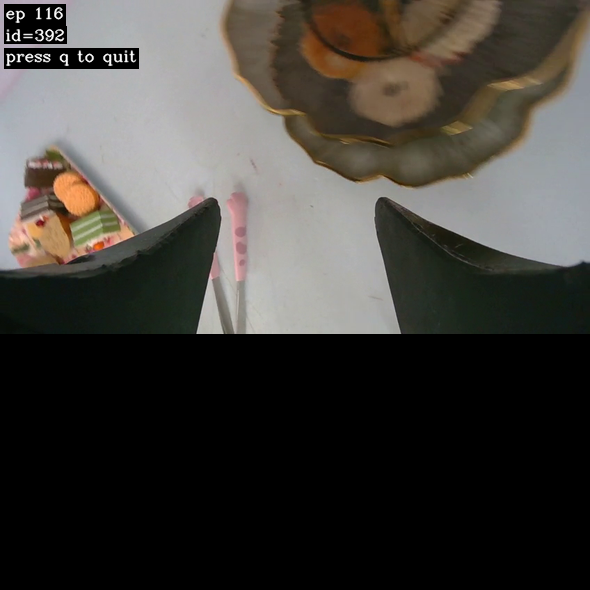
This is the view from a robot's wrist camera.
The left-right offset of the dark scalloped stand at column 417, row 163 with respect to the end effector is 4.0 inches to the right.
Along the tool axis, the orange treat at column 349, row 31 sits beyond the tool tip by 7.1 inches.
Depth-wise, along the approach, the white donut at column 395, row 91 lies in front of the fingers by 5.1 inches.
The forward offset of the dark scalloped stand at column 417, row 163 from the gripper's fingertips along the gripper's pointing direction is 3.2 inches.
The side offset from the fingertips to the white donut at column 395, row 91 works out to 3.3 inches to the right.
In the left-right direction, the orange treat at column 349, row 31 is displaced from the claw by 1.8 inches to the right.
